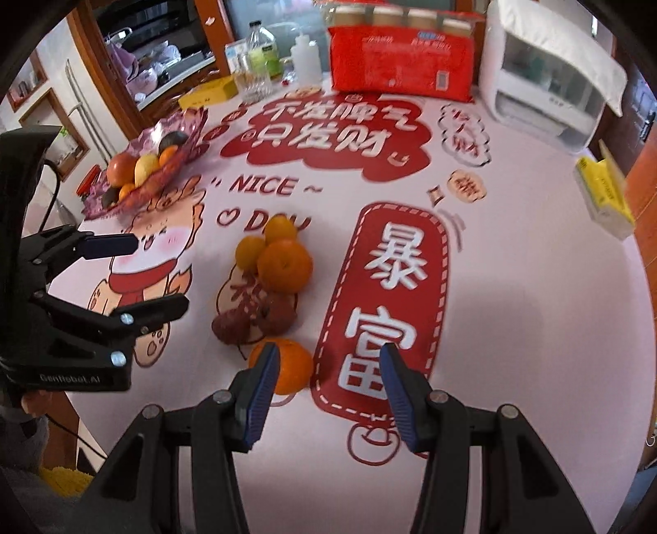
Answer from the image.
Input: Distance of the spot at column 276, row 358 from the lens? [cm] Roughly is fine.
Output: 11
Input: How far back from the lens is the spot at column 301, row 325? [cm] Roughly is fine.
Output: 20
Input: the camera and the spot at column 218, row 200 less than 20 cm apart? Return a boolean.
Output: False
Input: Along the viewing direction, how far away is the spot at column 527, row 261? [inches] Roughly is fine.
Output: 8
